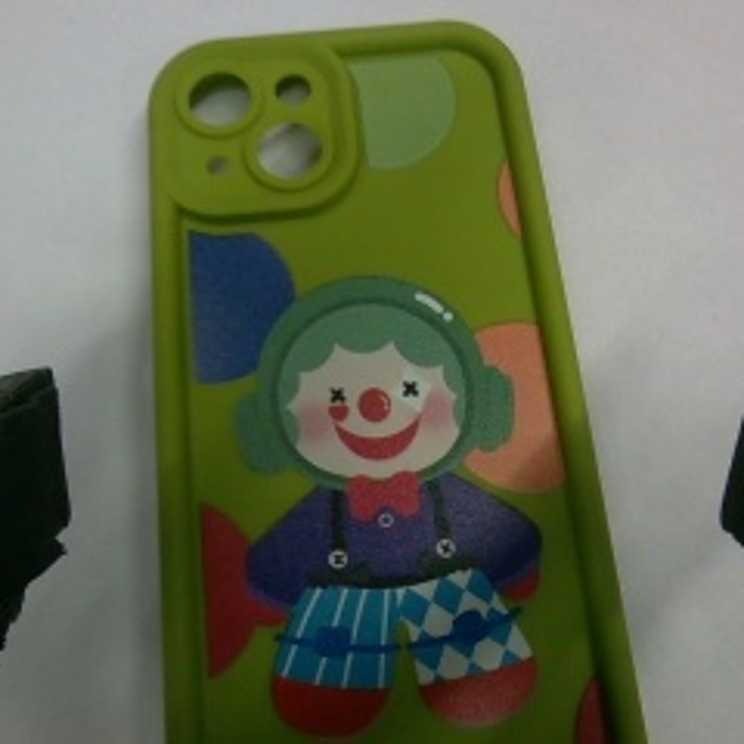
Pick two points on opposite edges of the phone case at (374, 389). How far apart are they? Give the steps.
Physical size ≈ 7.3 cm
Opposite edges: (158, 397), (576, 382)
Size in the image = √((576 − 158)² + (397 − 382)²) = 418 px
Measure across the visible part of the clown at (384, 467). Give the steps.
Physical size ≈ 6.3 cm
Opposite edges: (369, 281), (400, 652)
Size in the image = √((400 − 369)² + (652 − 281)²) = 372 px
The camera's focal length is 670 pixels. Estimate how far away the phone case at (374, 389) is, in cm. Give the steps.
Distance = focal length × physical size ÷ size in the image = 670 × 7.3 ÷ 418 = 11.7 cm
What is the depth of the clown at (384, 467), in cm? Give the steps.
Distance = focal length × physical size ÷ size in the image = 670 × 6.3 ÷ 372 = 11.3 cm
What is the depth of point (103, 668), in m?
0.118
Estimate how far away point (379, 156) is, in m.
0.129
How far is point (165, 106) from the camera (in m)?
0.131
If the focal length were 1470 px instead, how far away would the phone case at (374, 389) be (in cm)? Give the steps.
Distance = focal length × physical size ÷ size in the image = 1470 × 7.3 ÷ 418 = 25.7 cm
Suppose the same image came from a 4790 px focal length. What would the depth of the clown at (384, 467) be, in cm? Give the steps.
Distance = focal length × physical size ÷ size in the image = 4790 × 6.3 ÷ 372 = 81.1 cm
